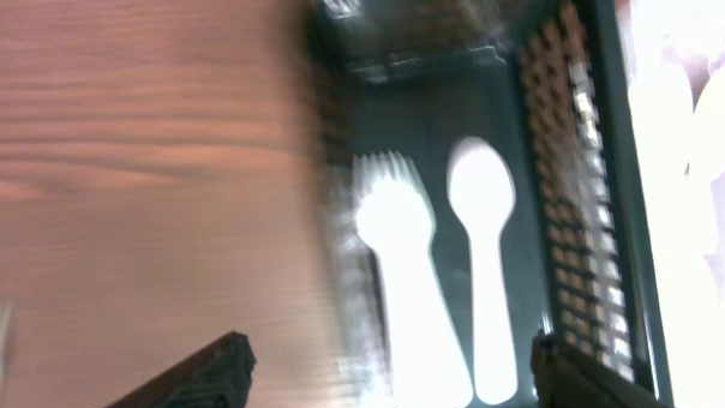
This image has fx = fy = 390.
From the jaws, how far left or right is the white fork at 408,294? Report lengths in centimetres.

Right by 1.4cm

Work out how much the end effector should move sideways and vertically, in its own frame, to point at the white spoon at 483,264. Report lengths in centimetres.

Right by 6.0cm, down by 6.1cm

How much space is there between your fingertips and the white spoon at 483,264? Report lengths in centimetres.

15.9cm

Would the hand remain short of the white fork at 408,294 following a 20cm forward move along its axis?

No

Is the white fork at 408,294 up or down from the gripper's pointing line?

Down

